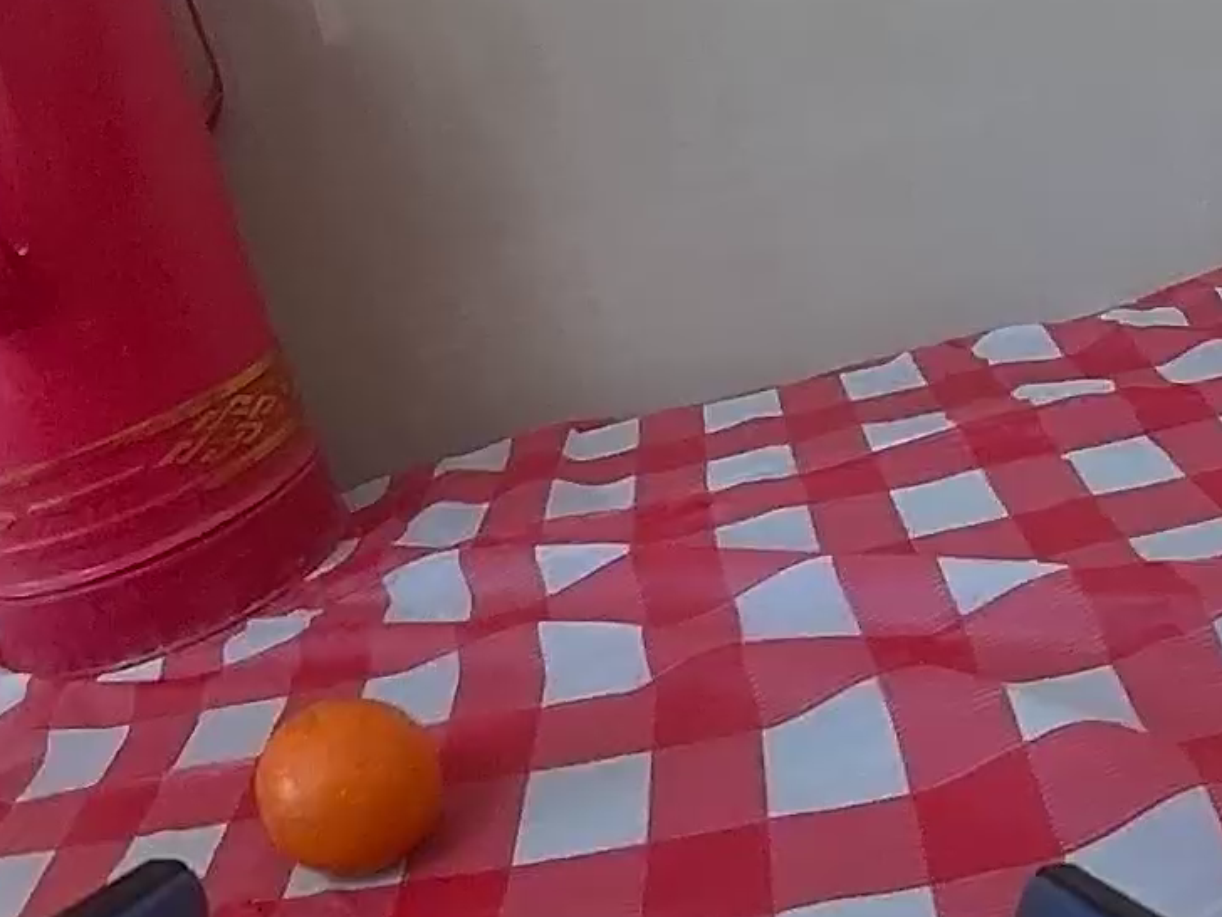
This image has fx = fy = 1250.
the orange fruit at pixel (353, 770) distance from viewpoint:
10 inches
